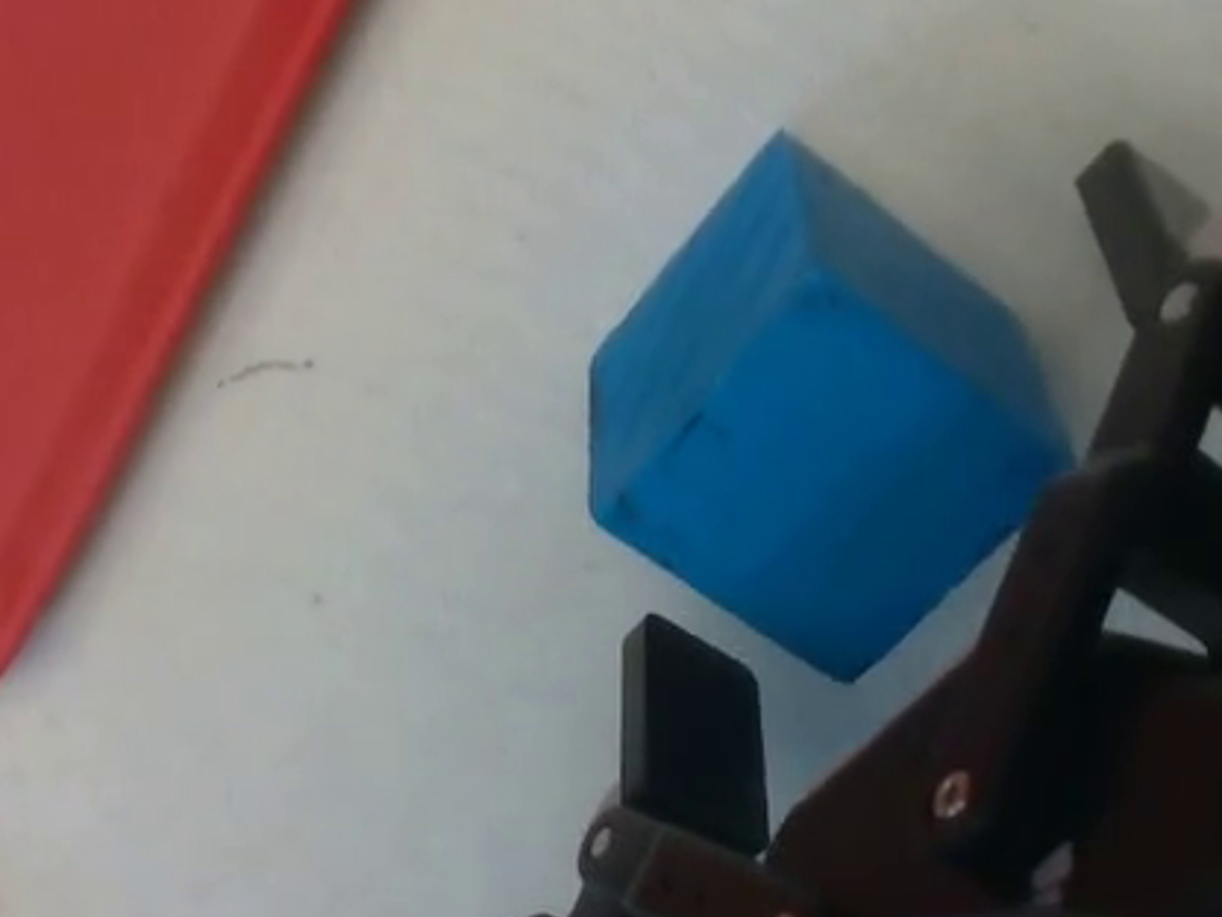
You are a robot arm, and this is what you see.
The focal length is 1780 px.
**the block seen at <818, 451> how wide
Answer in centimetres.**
6.6 cm.

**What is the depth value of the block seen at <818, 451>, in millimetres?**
239 mm.

